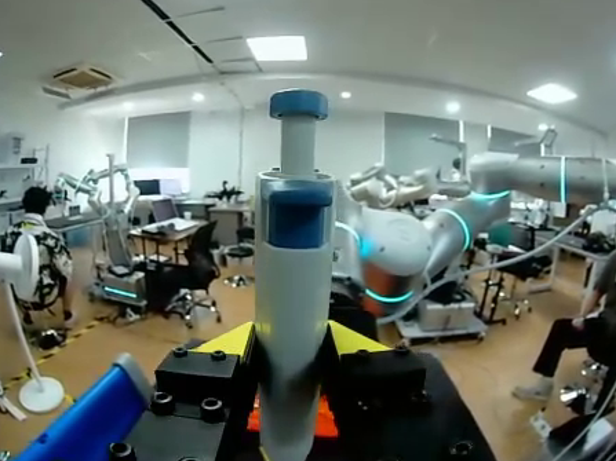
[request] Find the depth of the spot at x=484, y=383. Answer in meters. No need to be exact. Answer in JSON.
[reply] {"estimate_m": 1.48}
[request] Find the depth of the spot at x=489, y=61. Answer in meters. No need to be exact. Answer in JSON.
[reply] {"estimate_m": 2.34}
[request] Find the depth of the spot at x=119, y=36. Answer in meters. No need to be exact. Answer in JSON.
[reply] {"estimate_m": 1.89}
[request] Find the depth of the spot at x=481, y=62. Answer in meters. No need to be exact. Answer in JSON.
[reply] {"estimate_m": 2.44}
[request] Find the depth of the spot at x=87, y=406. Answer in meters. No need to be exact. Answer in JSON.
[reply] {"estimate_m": 0.17}
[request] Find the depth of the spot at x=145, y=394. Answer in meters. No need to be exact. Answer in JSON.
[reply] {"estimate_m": 0.24}
